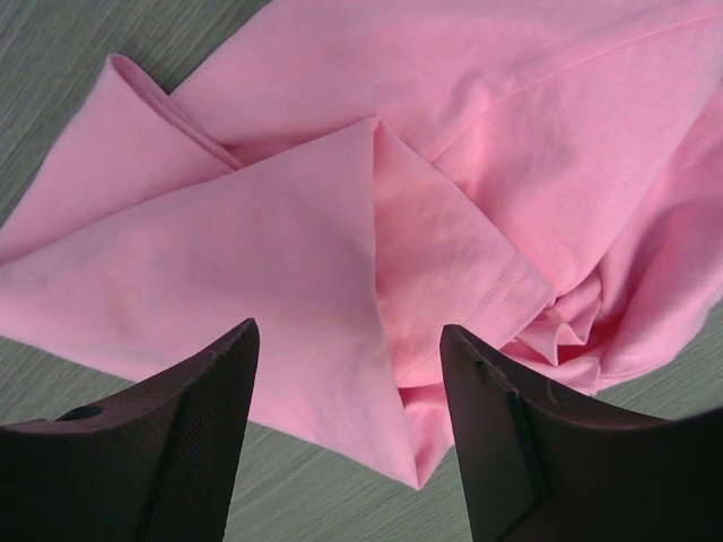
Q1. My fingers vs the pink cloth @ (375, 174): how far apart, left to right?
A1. Close to 1.0 cm right.

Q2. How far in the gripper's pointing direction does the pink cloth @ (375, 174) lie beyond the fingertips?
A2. Still 7.2 cm.

